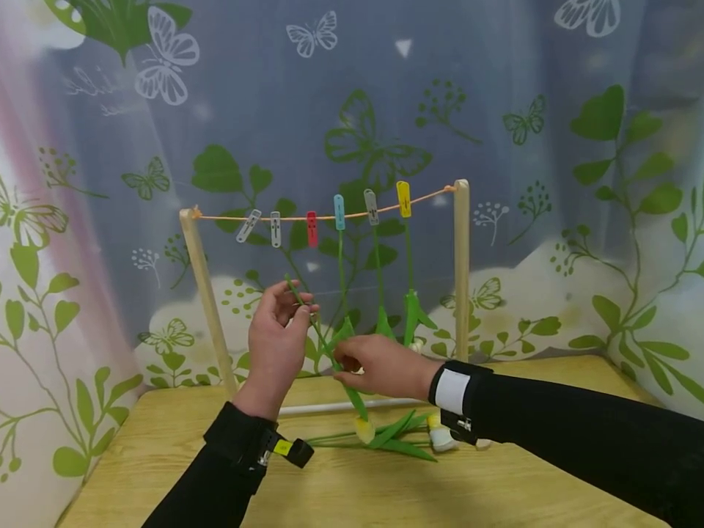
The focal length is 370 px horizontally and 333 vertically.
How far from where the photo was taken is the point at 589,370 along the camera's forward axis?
788 mm

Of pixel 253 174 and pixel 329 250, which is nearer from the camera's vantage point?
pixel 253 174

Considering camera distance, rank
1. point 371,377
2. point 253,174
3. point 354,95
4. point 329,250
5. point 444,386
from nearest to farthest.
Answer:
point 444,386
point 371,377
point 354,95
point 253,174
point 329,250

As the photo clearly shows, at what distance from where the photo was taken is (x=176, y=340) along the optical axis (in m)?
0.722

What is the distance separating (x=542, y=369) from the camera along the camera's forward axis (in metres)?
0.806

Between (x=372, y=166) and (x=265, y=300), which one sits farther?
(x=372, y=166)

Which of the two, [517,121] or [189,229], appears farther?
[517,121]

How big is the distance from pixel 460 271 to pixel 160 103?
1.756ft

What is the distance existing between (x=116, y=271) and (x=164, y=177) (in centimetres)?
23.1

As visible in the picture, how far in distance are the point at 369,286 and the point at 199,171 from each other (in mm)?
373

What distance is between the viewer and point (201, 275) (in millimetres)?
536

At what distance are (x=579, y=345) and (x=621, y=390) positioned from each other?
12.0cm

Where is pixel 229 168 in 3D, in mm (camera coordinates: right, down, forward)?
(-195, -168, 574)

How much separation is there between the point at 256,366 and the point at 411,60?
1.647 feet

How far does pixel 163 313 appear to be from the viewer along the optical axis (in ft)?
2.292

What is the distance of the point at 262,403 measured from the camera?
0.409 metres

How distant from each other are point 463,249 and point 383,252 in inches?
5.81

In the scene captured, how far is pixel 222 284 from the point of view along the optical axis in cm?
66.6

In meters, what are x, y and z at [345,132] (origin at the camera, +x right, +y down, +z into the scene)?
(-0.011, -0.222, 0.564)

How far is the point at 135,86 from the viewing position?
52.1 cm

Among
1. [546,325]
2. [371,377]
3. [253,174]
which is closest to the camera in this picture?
[371,377]

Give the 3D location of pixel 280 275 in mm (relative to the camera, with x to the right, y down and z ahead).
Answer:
(-130, 23, 661)

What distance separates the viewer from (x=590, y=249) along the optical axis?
2.277 ft
